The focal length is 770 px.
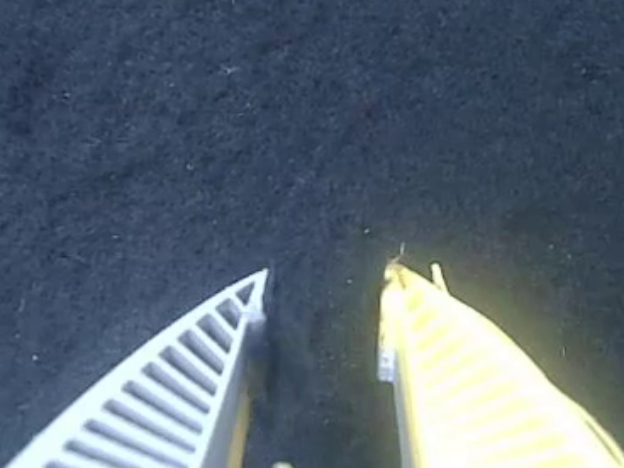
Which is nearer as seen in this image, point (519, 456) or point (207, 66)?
point (519, 456)

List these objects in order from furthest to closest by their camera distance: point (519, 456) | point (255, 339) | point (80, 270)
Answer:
point (80, 270) > point (255, 339) > point (519, 456)

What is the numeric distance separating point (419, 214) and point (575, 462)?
11.1 centimetres

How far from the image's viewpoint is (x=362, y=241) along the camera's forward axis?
0.614 feet

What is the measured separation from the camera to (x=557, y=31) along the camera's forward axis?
0.217 m

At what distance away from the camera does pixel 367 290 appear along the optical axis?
183 millimetres

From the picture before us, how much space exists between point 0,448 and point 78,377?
1.9 cm

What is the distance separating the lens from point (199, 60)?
202 millimetres

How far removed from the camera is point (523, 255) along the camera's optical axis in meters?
0.189

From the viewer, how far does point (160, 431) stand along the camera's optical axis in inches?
3.91

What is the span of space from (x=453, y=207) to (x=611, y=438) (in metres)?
0.065

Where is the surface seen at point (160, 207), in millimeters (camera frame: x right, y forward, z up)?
(-36, 186, 6)

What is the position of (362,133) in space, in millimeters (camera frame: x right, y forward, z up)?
(13, 198, 26)

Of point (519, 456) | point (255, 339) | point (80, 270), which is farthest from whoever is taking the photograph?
point (80, 270)

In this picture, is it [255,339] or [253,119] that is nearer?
[255,339]

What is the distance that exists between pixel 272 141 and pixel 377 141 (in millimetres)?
27

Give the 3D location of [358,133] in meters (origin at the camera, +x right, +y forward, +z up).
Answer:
(0.012, 0.198, 0.026)

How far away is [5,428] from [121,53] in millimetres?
93

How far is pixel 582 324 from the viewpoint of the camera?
18.4cm

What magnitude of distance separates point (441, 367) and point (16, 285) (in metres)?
0.108

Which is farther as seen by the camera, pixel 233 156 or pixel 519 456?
pixel 233 156

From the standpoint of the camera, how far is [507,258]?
0.619 ft

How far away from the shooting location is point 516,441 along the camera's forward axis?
0.090 meters
